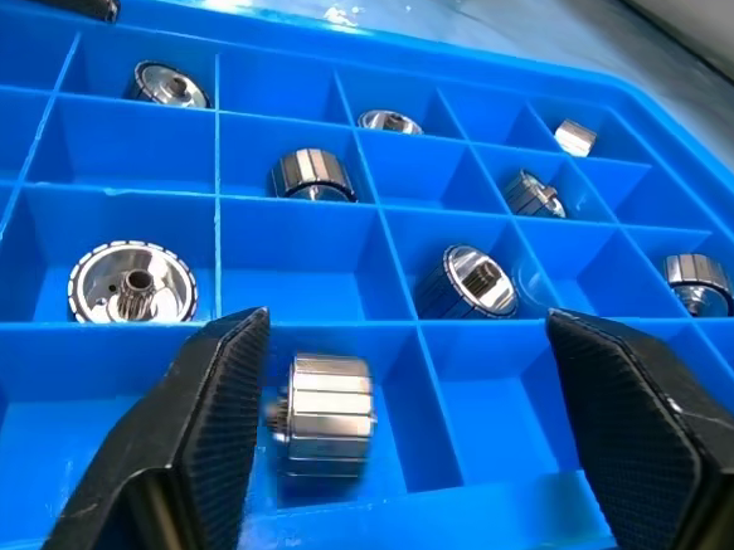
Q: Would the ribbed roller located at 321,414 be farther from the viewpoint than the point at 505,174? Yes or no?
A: No.
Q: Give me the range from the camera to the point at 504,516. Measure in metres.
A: 0.095 metres, roughly.
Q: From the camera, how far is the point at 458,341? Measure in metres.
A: Roughly 0.154 metres.
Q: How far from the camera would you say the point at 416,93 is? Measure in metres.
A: 0.259 metres or so.
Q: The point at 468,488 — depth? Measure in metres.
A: Roughly 0.097 metres.
